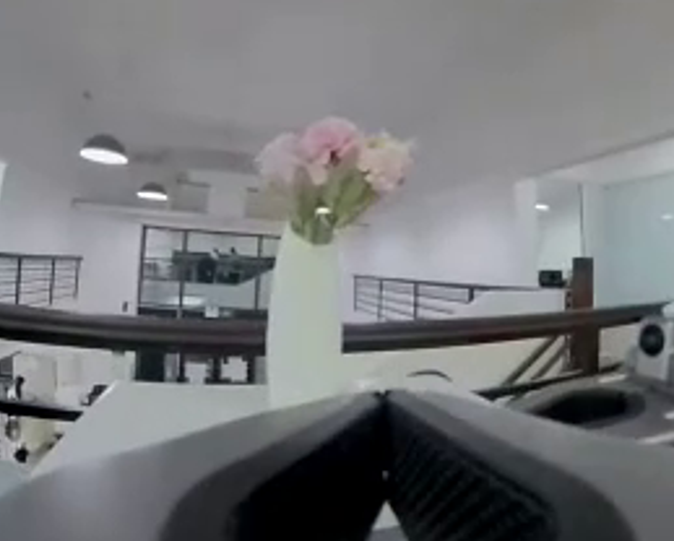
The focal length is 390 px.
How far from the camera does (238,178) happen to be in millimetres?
6290

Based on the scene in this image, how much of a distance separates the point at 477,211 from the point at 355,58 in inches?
97.50

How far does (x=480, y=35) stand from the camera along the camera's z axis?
10.917 ft

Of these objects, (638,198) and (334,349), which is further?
(638,198)

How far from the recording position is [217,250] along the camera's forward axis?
21.589 ft

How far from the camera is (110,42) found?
3.608 metres

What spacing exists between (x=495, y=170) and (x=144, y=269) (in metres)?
5.688

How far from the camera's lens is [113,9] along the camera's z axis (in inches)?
121.24

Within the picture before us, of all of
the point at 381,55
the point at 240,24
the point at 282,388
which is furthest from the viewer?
the point at 381,55

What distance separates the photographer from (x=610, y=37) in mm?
2435

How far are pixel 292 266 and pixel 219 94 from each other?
521.3 cm

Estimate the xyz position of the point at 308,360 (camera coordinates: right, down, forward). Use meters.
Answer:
(-0.027, 0.086, 0.377)

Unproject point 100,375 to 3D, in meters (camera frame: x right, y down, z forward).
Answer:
(-4.653, 2.184, 7.245)

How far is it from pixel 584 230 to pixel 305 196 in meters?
5.180

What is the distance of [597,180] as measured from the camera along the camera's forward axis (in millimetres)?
4262

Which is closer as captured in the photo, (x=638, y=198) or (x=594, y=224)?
(x=638, y=198)

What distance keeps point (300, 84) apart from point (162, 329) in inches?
172.61

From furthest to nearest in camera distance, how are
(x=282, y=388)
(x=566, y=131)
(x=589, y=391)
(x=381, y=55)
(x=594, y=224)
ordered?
(x=594, y=224) > (x=381, y=55) > (x=566, y=131) > (x=282, y=388) > (x=589, y=391)

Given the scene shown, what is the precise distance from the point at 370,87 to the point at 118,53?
307.5cm

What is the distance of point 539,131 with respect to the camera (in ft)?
10.830

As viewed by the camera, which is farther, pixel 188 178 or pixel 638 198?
pixel 188 178

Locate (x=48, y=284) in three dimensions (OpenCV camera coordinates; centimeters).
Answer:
(-468.4, 36.9, 572.2)

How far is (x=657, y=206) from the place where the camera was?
3.670 meters
